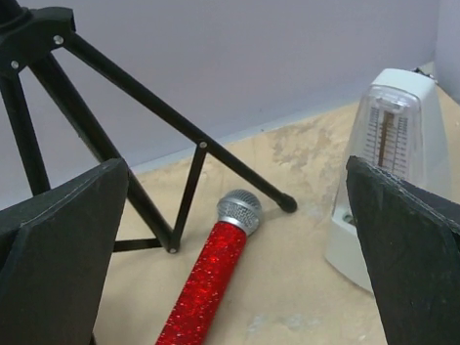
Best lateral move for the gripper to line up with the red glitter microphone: left.
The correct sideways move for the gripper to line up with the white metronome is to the right.
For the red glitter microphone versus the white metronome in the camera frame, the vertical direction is down.
